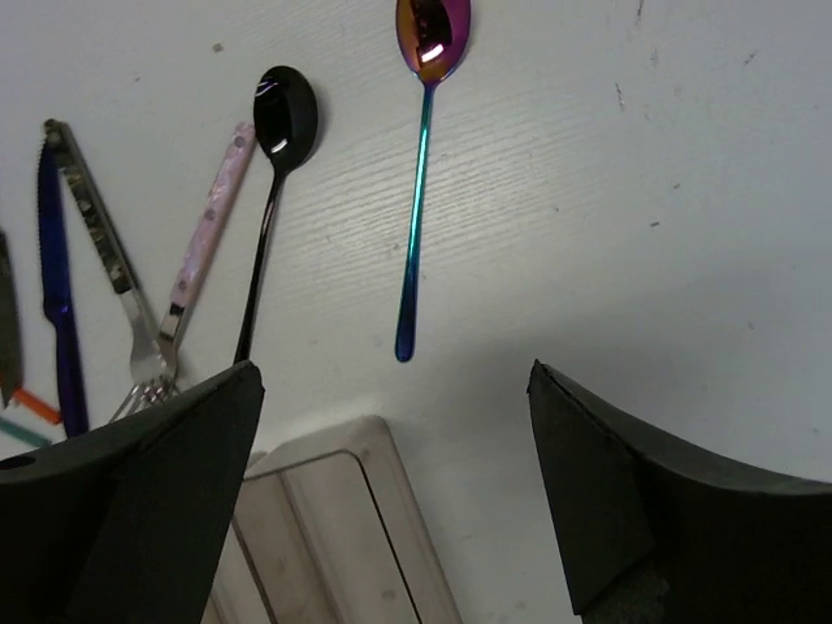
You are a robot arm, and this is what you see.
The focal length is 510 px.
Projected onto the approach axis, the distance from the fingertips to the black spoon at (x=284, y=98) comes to 18.2 cm.
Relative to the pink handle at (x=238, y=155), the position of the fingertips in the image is lower.
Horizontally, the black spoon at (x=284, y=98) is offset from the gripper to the left.
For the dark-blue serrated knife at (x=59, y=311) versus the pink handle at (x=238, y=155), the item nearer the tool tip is the pink handle.
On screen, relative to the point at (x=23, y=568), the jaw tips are higher.
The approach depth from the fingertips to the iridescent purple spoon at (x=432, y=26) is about 19.5 cm.
